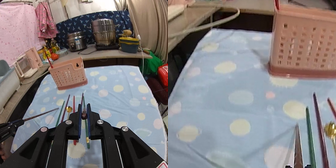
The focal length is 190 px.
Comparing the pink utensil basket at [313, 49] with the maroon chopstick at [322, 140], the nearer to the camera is the maroon chopstick.
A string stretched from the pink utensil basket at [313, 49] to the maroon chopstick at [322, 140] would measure 19 centimetres.
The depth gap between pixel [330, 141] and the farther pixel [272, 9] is 43 centimetres.
